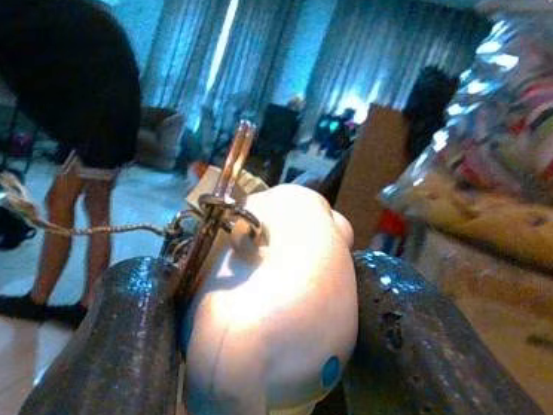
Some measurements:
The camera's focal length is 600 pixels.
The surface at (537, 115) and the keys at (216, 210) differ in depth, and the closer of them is the keys at (216, 210).
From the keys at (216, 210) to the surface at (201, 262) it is 7 millimetres.
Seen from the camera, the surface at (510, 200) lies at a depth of 609 millimetres.
